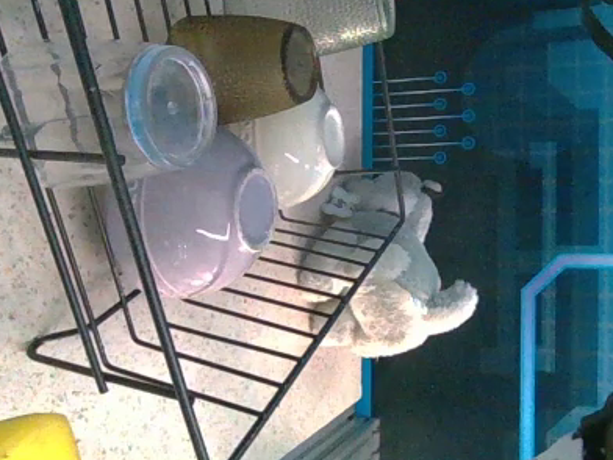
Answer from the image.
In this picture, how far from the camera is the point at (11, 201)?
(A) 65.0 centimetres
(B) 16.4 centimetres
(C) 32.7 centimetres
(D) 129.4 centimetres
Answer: C
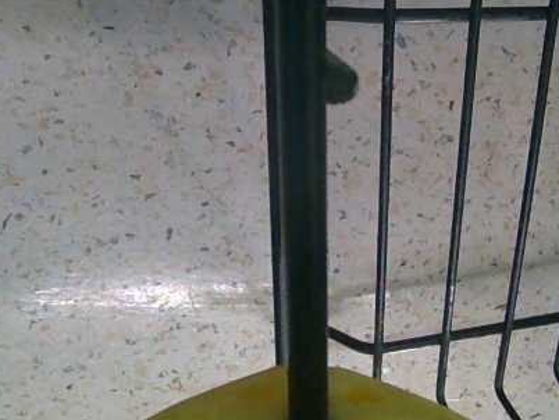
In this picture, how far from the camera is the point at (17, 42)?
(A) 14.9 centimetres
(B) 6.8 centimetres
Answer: A
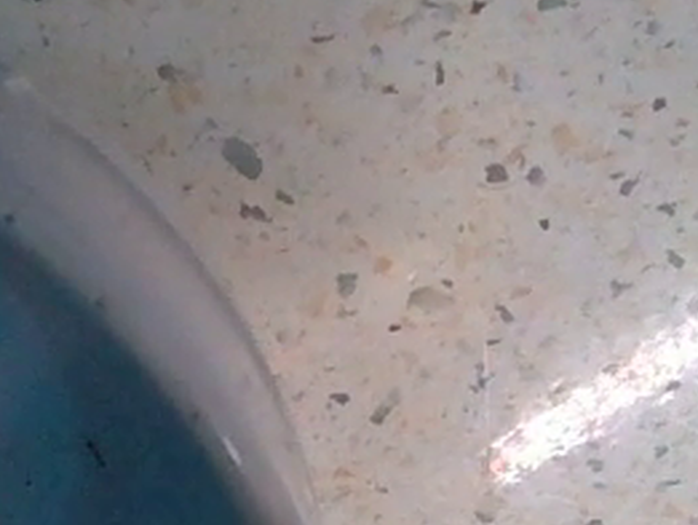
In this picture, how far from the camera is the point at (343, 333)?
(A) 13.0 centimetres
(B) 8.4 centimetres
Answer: A
